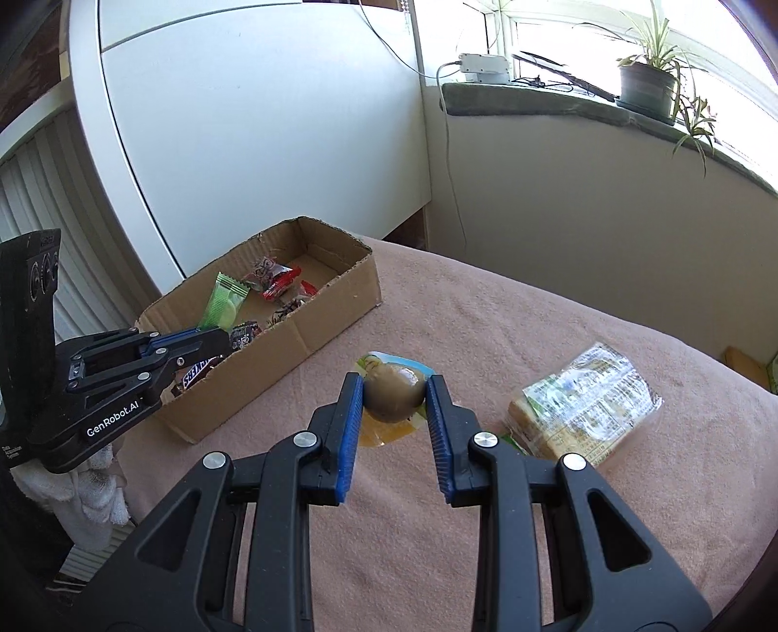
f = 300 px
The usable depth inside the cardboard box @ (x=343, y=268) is 6 cm.
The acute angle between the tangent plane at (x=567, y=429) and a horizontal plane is 14 degrees.
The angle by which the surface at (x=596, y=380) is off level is 10 degrees.
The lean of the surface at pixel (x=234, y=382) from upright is 7 degrees.
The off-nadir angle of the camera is 45 degrees.
